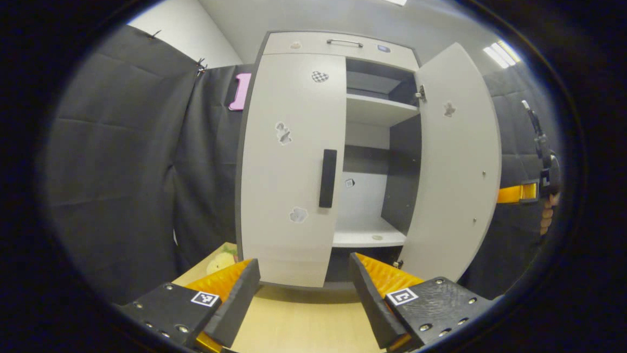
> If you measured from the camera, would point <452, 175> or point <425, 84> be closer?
point <452, 175>
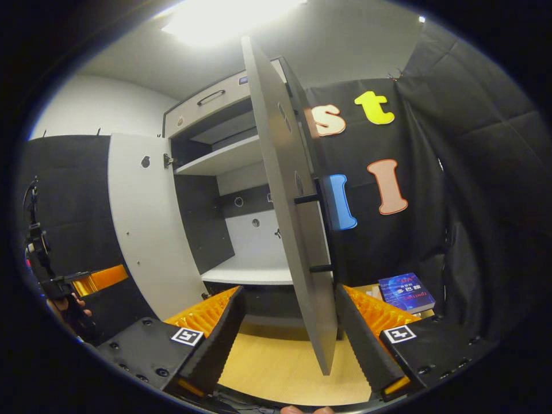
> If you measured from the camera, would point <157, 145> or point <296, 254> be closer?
point <296, 254>
